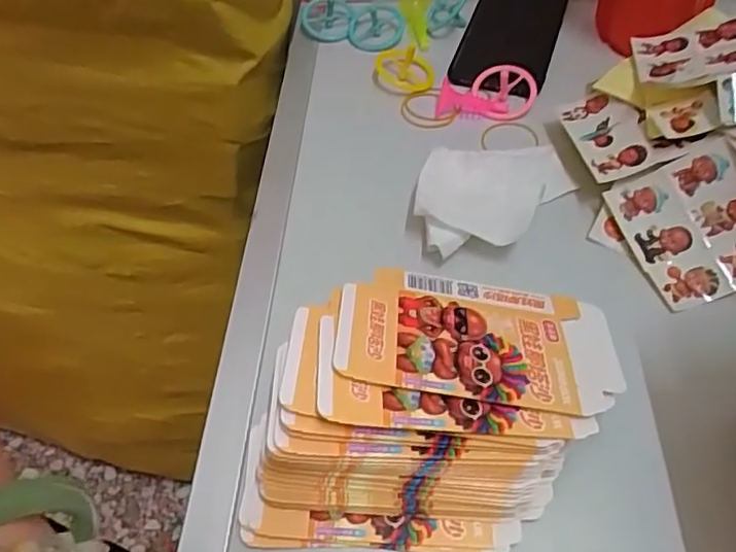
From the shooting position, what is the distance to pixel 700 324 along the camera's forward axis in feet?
1.21

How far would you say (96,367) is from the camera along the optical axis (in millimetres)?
824

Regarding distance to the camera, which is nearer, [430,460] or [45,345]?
[430,460]

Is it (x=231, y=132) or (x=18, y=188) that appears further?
(x=18, y=188)

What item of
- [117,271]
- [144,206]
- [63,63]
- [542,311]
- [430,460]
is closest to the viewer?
[430,460]

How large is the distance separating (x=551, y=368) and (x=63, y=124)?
50.1 centimetres

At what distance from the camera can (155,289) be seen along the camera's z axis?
0.72 metres

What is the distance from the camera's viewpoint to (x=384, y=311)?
31.9 centimetres

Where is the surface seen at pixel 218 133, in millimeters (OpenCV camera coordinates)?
(-135, -129, 568)

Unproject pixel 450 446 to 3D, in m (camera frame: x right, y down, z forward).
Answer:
(0.038, 0.078, 0.286)

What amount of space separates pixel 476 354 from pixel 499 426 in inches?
1.50

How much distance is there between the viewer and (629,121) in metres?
0.43

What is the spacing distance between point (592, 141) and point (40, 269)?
626 mm

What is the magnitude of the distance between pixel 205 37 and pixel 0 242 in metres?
0.40

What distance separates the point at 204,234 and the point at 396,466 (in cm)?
43.2

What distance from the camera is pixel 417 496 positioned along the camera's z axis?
299 millimetres

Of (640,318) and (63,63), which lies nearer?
(640,318)

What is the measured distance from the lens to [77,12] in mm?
482

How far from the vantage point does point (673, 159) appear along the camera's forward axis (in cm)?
40.0

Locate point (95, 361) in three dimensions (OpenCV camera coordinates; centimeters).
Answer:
(-35.7, 11.2, 82.0)

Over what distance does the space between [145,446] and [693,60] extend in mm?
837

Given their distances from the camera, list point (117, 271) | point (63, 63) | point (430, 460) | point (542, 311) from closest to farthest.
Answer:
1. point (430, 460)
2. point (542, 311)
3. point (63, 63)
4. point (117, 271)

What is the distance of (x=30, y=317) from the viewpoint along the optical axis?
0.79 meters
